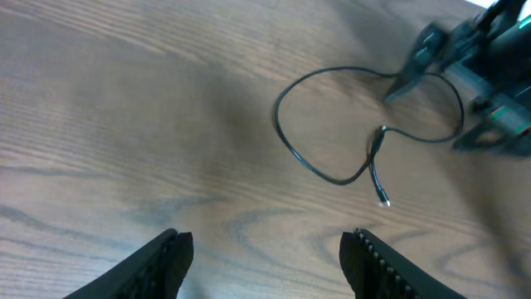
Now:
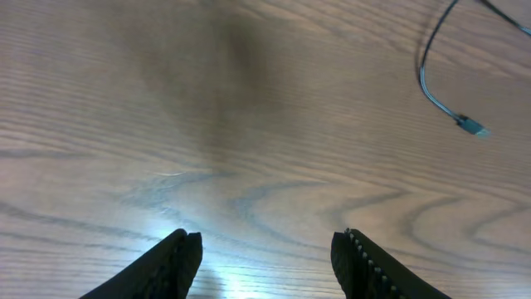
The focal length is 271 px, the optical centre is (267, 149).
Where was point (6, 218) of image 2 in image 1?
[23, 228]
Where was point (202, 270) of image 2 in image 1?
[193, 285]
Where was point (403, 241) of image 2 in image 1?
hidden
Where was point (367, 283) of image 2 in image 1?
on the gripper
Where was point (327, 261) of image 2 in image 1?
[310, 284]
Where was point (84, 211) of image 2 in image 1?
[94, 225]
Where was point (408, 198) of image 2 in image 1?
[381, 229]
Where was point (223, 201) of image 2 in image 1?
[218, 223]
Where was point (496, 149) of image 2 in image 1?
[453, 190]
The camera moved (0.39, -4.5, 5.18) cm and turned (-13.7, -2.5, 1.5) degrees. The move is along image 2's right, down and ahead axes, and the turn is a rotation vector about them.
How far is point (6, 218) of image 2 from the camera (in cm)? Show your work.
Match in image 1: (23, 228)
Lens distortion: small
Corrected for the turn = (23, 228) rotated by (13.7, 2.5, -1.5) degrees = (54, 165)
Parallax in y = 165 - 218 = -53 px
Pixels from centre = 165 - 149 = 16 px
Depth = (focal length × move down - pixels from centre × move ahead) / parallax = (271 × (-4.5) - 16 × 5.18) / (-53) = (-1219.5 - 82.88) / (-53) = -1302.38 / (-53) = 24.6 cm
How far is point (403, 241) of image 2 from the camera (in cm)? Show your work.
Match in image 1: hidden, so can't triangulate
Estimated depth ≈ 33.0 cm
